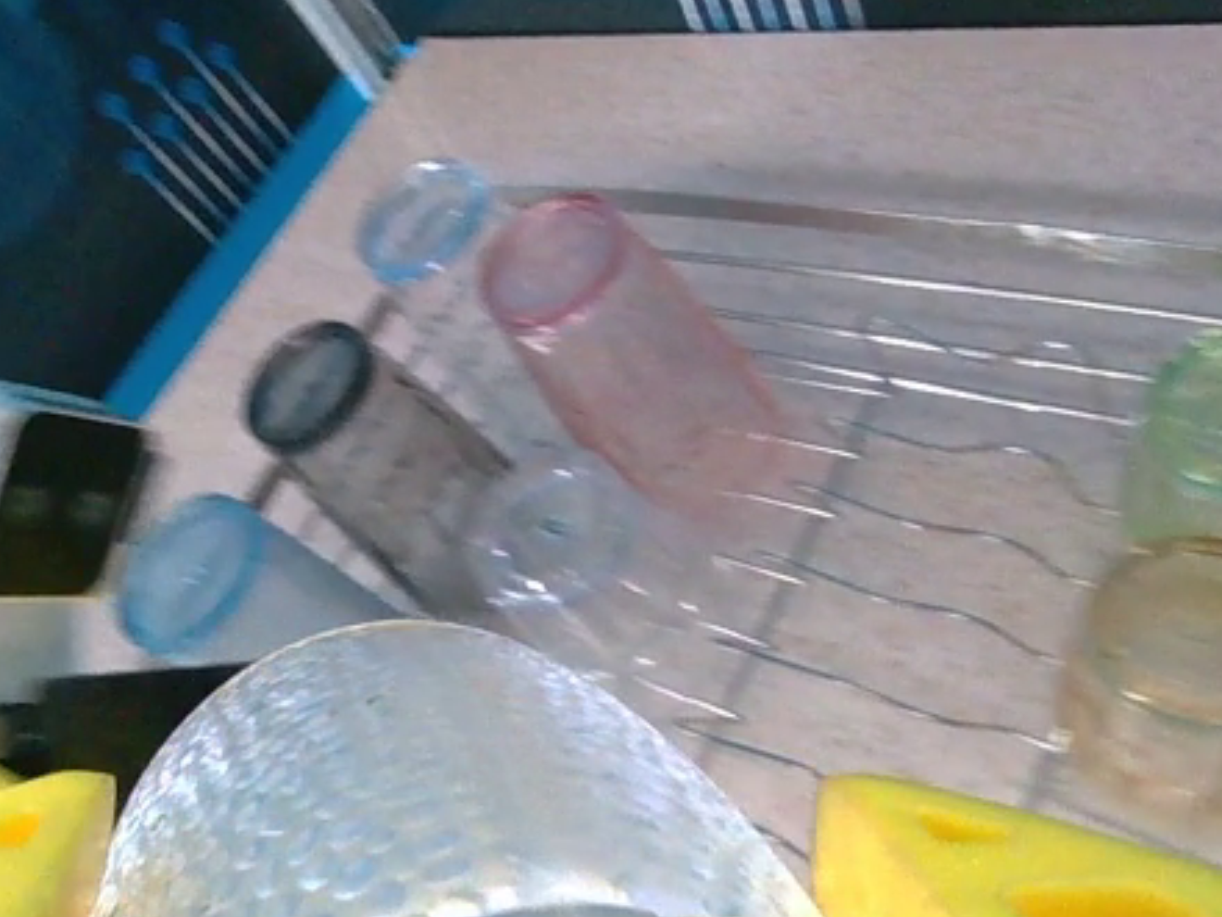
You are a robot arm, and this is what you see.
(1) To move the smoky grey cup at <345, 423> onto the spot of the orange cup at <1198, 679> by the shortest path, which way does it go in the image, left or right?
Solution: right
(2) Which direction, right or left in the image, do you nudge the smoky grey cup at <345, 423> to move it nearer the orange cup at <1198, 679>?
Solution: right
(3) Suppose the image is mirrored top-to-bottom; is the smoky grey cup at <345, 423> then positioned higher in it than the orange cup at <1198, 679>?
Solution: no
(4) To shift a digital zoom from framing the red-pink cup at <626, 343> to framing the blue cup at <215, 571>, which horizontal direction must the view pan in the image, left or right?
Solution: left
